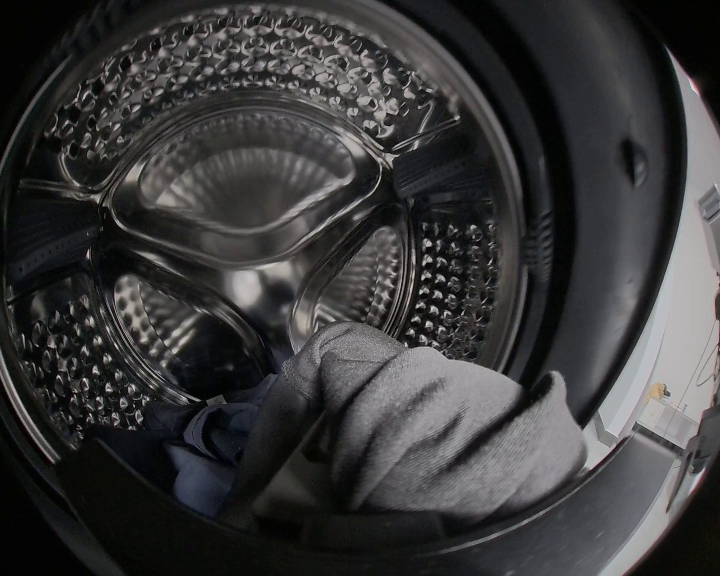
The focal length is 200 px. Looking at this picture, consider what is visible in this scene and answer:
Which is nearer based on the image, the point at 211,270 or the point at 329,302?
the point at 211,270

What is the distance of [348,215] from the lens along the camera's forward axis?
10.28 inches

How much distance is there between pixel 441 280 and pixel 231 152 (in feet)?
1.139

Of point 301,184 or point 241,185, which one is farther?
point 301,184

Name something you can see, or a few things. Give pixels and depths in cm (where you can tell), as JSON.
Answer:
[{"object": "blue garment", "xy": [203, 450]}, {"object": "steel drum", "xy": [247, 194], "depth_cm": 19.4}]

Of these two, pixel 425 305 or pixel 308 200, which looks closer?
pixel 308 200

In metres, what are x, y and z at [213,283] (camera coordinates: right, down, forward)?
(-0.178, -0.004, 0.203)

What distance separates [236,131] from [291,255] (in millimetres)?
181

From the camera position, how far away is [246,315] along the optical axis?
221mm

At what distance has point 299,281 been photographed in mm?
243

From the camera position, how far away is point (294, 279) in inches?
9.42

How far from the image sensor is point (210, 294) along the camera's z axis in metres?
0.204

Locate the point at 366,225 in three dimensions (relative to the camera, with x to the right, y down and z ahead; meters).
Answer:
(0.010, -0.093, 0.286)

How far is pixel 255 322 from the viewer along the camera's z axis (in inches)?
8.96

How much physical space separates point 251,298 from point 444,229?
0.935 ft

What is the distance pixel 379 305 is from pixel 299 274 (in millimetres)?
180

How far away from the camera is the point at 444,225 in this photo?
270 millimetres

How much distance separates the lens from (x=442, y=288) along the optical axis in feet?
0.974
